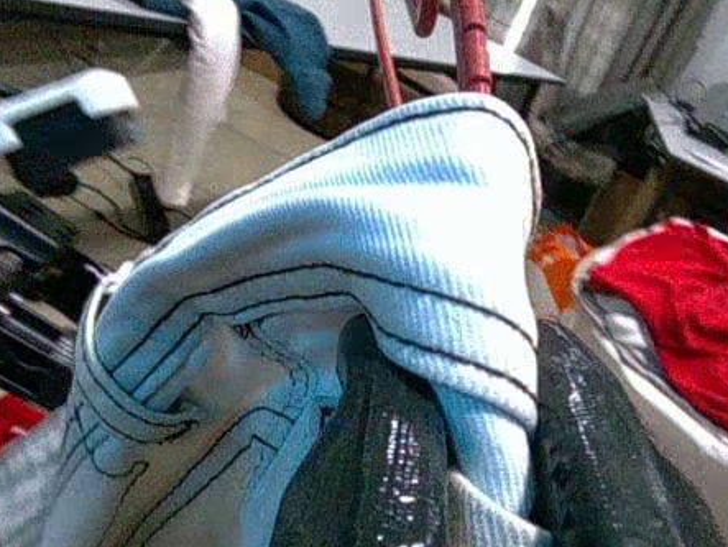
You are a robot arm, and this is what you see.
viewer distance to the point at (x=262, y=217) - 9cm
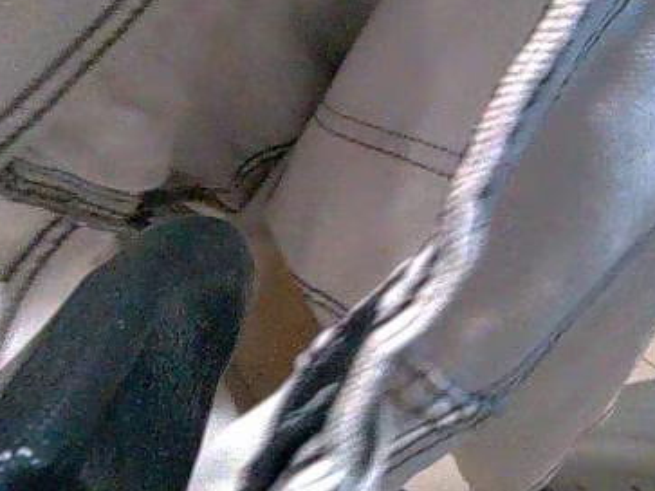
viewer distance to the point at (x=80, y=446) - 6cm
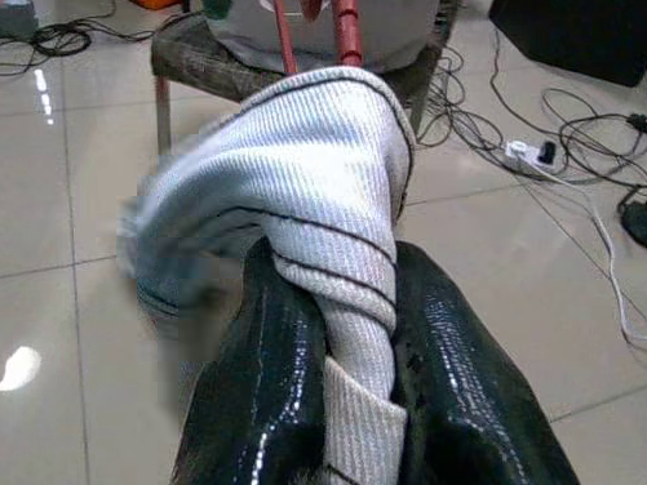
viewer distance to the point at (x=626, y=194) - 138cm
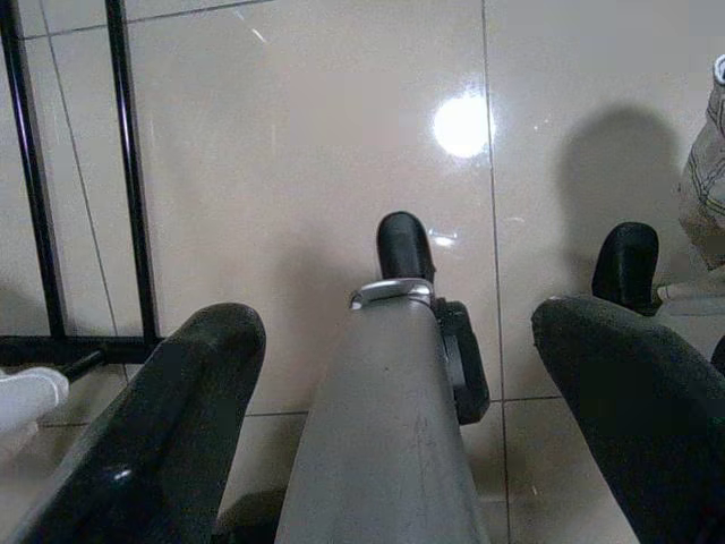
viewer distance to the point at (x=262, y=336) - 10cm
